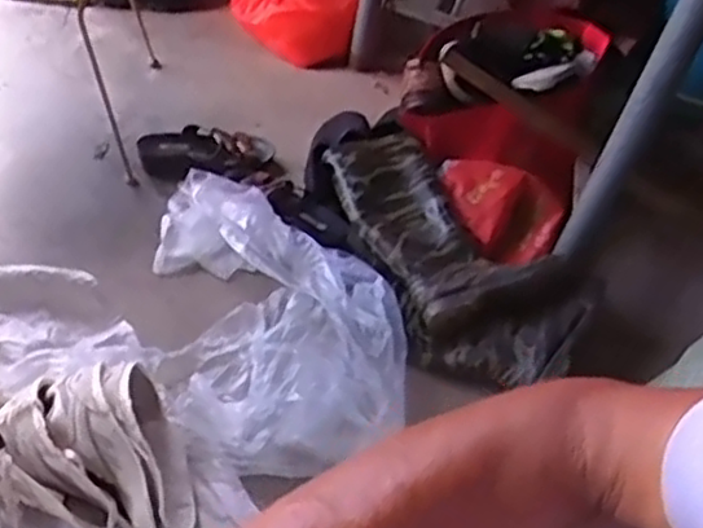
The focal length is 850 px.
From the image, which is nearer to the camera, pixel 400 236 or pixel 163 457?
pixel 163 457

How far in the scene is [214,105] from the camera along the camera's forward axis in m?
1.759

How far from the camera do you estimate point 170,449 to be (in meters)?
1.031

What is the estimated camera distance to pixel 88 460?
0.931 meters

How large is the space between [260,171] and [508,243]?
0.434 meters

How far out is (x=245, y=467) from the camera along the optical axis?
1.066 metres

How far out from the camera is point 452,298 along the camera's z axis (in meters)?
1.264

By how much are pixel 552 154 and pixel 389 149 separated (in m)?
0.271

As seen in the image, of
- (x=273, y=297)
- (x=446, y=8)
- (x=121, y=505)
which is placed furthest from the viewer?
(x=446, y=8)

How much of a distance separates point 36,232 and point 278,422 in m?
0.526

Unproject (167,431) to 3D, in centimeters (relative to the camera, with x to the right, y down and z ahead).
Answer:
(-23.6, 21.4, 105.2)

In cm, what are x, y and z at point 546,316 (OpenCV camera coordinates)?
(29.6, 8.3, 133.2)

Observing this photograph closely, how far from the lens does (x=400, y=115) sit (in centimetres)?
149.0

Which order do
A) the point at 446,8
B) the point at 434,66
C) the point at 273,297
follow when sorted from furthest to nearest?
the point at 446,8
the point at 434,66
the point at 273,297

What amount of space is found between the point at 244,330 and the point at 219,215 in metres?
0.192

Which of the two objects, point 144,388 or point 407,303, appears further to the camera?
point 407,303

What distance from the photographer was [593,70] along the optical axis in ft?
4.964

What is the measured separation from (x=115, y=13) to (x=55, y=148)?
0.386m

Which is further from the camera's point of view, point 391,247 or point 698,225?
point 698,225

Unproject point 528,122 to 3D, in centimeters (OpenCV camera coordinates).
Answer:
(28.8, -23.1, 145.3)

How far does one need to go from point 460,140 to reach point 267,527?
121.3cm

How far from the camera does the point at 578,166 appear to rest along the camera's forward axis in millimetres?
1494

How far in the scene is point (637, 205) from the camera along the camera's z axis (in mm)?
1436
